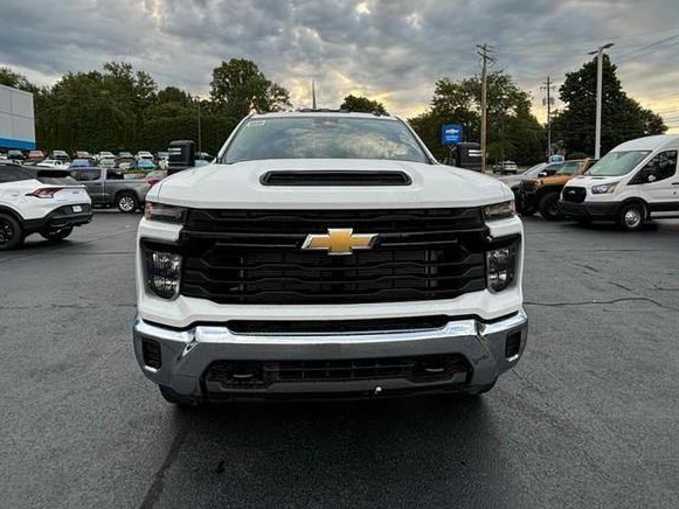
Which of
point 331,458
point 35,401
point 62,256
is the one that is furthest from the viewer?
point 62,256

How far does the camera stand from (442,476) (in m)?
2.58

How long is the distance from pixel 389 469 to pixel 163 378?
3.89 ft

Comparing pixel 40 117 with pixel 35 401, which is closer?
pixel 35 401

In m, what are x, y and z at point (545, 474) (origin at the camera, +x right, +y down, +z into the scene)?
(1.01, 1.06, 2.59)

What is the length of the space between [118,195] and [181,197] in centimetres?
1793

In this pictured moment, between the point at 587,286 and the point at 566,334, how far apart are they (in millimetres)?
2203

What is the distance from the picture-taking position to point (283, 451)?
280 cm

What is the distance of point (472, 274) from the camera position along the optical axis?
2.51 metres

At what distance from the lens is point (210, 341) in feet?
7.47

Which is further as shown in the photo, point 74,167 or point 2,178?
point 74,167

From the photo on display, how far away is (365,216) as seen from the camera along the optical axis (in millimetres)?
2370

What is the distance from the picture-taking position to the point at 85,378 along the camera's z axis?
12.3ft

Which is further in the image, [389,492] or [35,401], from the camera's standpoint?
[35,401]

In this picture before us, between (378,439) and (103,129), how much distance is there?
8021cm

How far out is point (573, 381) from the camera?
3.67 m

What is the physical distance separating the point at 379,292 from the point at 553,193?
14.6m

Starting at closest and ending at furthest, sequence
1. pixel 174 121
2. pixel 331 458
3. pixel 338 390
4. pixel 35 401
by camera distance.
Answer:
pixel 338 390 → pixel 331 458 → pixel 35 401 → pixel 174 121

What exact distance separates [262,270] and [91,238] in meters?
10.3

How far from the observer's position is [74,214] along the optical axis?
9.95 m

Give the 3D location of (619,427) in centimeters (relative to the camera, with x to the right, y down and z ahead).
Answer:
(162, 99, 303)

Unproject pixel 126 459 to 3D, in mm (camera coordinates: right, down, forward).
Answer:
(-1084, 1035, 2749)

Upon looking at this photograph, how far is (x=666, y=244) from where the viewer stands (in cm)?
1012
